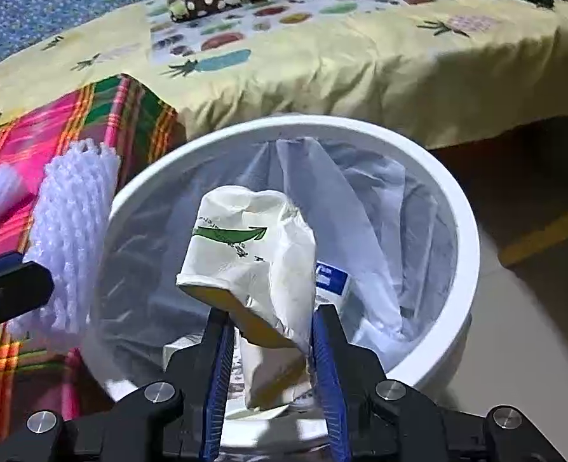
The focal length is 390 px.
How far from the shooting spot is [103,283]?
0.23m

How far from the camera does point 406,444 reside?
6.3 cm

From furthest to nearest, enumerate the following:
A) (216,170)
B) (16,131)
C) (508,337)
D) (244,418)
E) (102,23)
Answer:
1. (102,23)
2. (508,337)
3. (16,131)
4. (216,170)
5. (244,418)

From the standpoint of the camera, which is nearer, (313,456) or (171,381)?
(171,381)

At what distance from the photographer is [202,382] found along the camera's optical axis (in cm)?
8.2

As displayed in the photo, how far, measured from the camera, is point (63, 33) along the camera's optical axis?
116.0 cm

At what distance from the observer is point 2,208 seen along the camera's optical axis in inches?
11.03

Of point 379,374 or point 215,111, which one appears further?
point 215,111

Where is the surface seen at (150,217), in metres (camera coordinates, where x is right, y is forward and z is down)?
(-0.101, 0.285, -0.010)

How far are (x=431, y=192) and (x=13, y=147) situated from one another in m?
0.46

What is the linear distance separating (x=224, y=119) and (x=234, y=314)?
1.641ft

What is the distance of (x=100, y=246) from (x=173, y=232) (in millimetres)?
134

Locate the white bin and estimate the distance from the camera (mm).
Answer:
[459,206], 205 mm

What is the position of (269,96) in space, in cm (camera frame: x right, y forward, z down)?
(-2.0, 56.2, -20.1)

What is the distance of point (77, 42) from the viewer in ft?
3.42

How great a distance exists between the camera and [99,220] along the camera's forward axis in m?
0.17

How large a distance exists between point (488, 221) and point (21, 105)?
1.14 meters

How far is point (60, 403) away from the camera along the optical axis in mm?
168
